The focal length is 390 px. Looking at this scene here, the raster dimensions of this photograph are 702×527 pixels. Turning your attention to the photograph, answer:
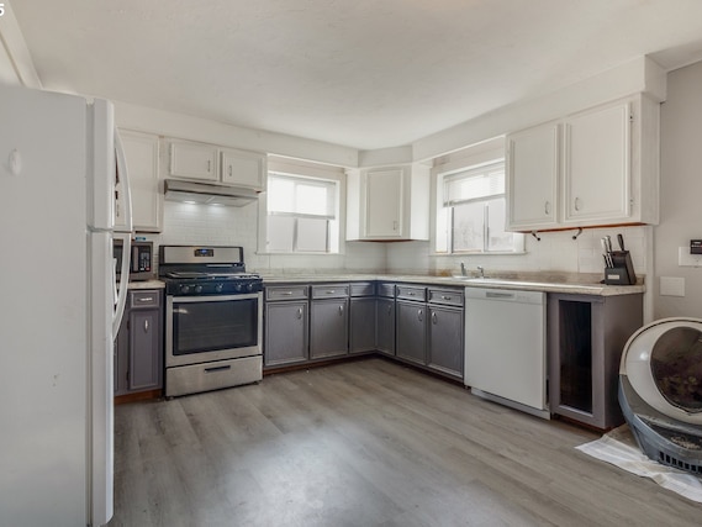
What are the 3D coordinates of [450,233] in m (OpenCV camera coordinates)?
(1.16, -0.35, 4.54)

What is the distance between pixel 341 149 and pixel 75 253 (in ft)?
11.9

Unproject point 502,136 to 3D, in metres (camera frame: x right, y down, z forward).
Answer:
(1.38, -1.16, 3.54)

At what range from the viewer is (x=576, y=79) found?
113 inches

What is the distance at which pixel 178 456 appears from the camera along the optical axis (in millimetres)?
2136

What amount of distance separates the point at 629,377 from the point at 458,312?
4.22ft

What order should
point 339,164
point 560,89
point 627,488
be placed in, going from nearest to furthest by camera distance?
point 627,488, point 560,89, point 339,164

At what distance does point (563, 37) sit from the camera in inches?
92.8

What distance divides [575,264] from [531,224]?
0.48 meters

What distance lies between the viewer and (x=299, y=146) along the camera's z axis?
4332 mm

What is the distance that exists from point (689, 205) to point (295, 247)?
3552mm

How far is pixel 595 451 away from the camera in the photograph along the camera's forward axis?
2.27 metres

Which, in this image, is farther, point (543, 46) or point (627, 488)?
point (543, 46)

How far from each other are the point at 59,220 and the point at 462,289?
283cm

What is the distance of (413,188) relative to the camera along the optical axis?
4.52 m

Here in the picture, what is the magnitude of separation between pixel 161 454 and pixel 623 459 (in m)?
2.57

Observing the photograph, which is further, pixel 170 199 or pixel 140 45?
pixel 170 199

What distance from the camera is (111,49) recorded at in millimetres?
2519

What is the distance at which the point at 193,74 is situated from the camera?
2.84 metres

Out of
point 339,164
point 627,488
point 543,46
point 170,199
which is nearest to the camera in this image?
point 627,488

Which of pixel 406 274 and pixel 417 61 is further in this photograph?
pixel 406 274

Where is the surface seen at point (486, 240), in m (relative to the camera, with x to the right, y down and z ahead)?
(1.43, -0.25, 4.10)

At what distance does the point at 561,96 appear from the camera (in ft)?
9.91
